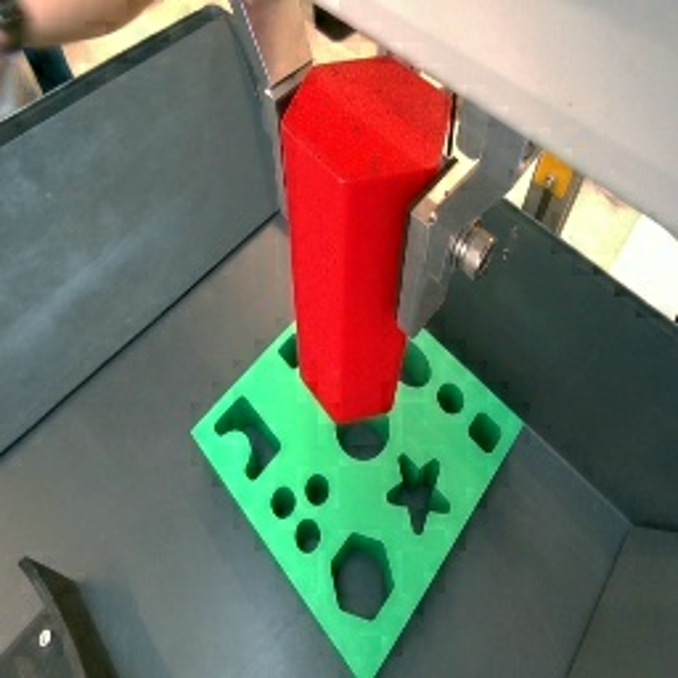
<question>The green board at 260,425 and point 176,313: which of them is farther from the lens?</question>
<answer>point 176,313</answer>
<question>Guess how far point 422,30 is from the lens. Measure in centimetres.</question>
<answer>7.6 cm</answer>
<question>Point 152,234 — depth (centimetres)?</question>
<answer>50.9 cm</answer>
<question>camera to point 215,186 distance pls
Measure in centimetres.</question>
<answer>54.9 cm</answer>
